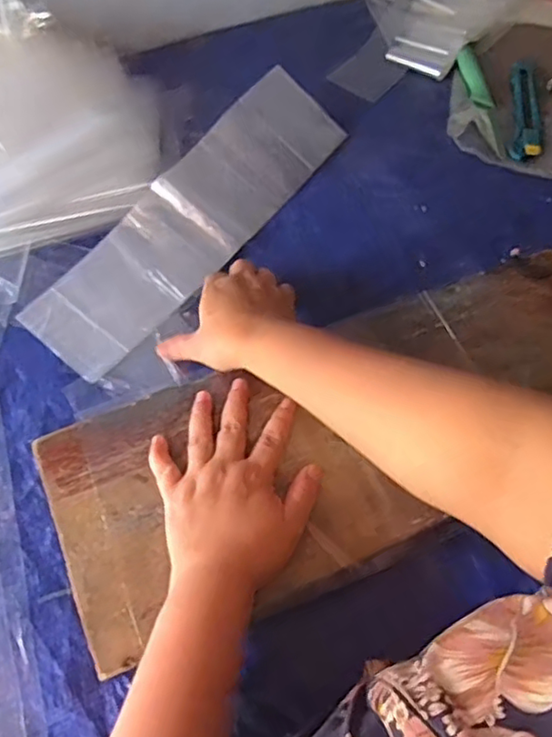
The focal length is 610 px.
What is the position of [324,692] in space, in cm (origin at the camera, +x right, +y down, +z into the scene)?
(3.2, 21.5, 39.7)

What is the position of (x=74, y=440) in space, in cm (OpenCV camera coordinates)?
(-15.4, 5.5, 46.7)

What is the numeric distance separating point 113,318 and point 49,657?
0.894 feet

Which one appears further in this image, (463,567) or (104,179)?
(104,179)

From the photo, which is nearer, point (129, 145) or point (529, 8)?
point (129, 145)

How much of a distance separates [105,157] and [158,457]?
0.32 meters

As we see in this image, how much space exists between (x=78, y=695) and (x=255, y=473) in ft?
0.62

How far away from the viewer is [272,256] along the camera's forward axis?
0.57m

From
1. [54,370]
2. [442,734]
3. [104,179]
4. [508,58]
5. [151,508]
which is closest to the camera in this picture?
[442,734]

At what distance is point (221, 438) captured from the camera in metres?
0.45

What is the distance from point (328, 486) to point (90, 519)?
0.17 meters

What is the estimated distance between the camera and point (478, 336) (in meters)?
0.50

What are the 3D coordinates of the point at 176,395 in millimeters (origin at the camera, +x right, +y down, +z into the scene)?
(-79, 22, 488)

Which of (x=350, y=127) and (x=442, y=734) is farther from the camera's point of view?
(x=350, y=127)

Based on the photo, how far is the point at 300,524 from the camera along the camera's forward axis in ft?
1.35

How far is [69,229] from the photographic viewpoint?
0.58m

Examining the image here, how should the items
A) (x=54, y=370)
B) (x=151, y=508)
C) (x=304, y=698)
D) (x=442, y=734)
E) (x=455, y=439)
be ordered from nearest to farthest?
(x=442, y=734)
(x=455, y=439)
(x=304, y=698)
(x=151, y=508)
(x=54, y=370)

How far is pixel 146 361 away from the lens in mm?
525

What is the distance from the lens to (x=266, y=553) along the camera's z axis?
15.46 inches

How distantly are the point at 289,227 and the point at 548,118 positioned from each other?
1.015ft

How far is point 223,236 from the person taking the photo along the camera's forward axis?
22.39 inches

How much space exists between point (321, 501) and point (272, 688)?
0.13 meters

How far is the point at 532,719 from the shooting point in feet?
0.74
